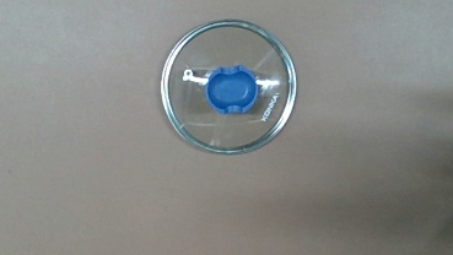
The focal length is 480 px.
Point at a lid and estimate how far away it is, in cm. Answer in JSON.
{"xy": [228, 76], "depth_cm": 56.0}
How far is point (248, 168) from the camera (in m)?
0.639
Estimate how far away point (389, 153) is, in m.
0.633
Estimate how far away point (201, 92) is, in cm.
62.0
